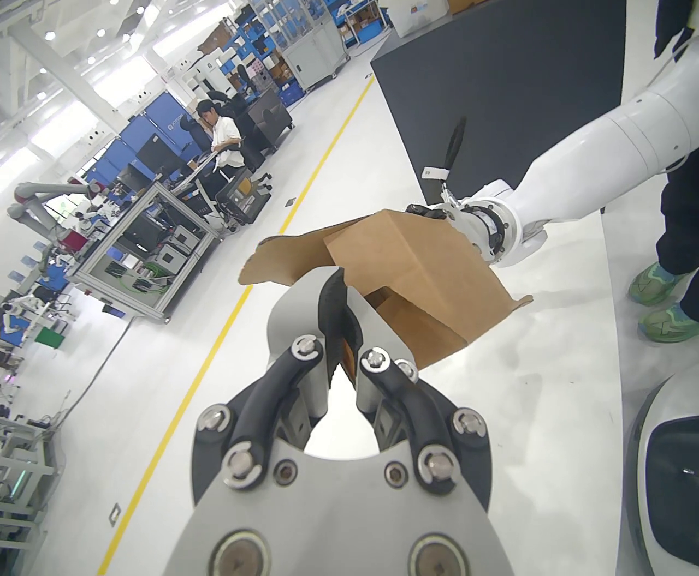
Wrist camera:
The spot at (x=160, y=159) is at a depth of 257 cm.
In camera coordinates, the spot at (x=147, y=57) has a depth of 582 cm.
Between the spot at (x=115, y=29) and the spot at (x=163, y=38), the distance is 108 cm.
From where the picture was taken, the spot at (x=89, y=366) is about 336 cm away.
